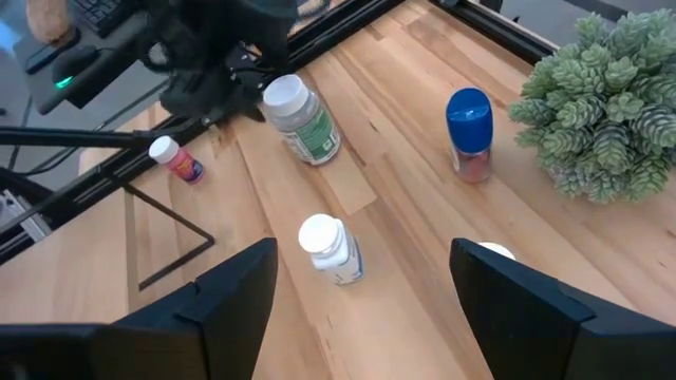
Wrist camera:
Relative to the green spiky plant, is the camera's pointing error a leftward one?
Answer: yes
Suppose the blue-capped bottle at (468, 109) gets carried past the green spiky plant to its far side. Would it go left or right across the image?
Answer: right
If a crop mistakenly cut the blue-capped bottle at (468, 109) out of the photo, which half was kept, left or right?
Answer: left
